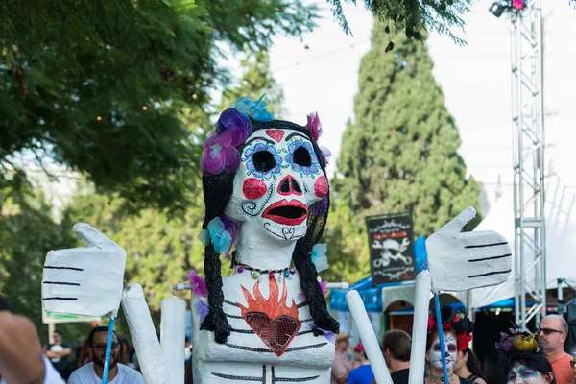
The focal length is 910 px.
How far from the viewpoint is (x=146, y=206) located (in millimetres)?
10430

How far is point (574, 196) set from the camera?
11.2 metres

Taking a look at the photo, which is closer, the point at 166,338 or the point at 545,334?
the point at 166,338

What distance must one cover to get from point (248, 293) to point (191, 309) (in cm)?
31

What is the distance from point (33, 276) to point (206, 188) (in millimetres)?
18249

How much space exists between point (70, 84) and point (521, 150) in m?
4.99

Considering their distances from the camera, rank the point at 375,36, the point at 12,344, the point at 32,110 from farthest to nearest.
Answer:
the point at 375,36 > the point at 32,110 > the point at 12,344

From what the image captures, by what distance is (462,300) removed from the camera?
34.1 ft

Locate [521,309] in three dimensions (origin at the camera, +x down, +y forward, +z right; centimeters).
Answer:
(128, 986, 253)

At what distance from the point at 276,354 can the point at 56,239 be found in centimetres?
1528

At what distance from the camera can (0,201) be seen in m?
14.0

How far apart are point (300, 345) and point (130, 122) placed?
4408mm

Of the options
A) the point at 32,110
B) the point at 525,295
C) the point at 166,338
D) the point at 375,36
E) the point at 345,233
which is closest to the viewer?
the point at 166,338

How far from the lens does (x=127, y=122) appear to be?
28.3ft

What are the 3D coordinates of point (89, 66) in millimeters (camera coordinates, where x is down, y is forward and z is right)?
(-1092, 7926, -1728)

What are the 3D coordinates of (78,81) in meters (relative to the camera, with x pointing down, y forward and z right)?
(-1.04, 8.54, -1.97)

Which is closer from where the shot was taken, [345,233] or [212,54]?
[212,54]

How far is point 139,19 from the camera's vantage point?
21.5ft

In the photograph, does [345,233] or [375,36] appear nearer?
[345,233]

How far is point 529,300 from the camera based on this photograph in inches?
441

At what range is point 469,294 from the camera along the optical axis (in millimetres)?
10062

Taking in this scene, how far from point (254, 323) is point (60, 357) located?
6150 millimetres

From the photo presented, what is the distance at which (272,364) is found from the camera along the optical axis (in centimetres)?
477
